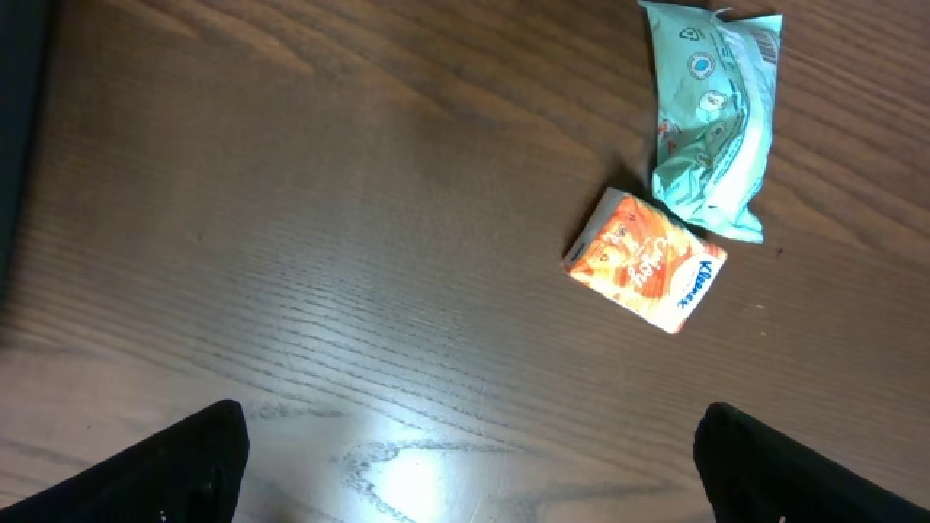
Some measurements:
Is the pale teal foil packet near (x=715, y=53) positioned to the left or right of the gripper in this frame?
right
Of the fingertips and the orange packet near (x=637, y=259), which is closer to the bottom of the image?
the fingertips
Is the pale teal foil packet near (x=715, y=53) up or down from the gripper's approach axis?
up
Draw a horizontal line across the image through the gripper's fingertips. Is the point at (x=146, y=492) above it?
no
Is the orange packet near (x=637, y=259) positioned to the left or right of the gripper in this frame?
right
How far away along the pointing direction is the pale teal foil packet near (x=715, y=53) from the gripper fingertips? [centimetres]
17.9cm
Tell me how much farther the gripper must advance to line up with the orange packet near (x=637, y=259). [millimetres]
152mm
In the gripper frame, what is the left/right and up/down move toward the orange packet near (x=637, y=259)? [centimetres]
8.8cm right, then 3.5cm down
